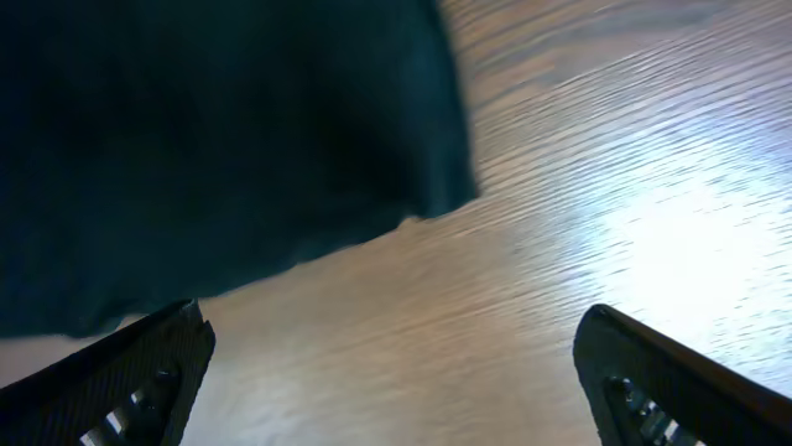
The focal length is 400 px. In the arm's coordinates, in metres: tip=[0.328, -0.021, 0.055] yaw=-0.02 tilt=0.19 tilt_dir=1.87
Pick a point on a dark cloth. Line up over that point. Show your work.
Dark cloth: at (235, 131)
Where the gripper would land: (403, 267)
Error right in the picture ≈ -0.062 m
Error up in the picture ≈ 0.053 m
Picture right, in the arm's axes = (cos(yaw), sin(yaw)) = (cos(-0.02), sin(-0.02)) = (1.000, -0.020)
Picture up, in the arm's axes = (-sin(yaw), cos(yaw)) = (0.020, 1.000)
Move = error right · picture right + error up · picture up = -0.062 · (1.000, -0.020) + 0.053 · (0.020, 1.000) = (-0.061, 0.054) m
Goal = tip + move = (0.328, -0.021) + (-0.061, 0.054) = (0.267, 0.033) m
Length of the move = √((-0.061)² + 0.054²) = 0.081 m
Lined up already (within 0.02 m)? 0.081 ≥ 0.02, so no
